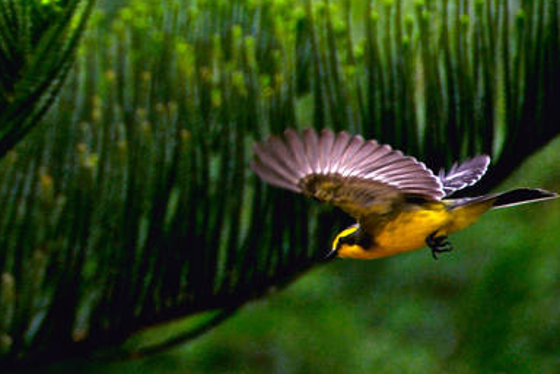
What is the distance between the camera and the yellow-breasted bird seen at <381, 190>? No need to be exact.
~92 cm

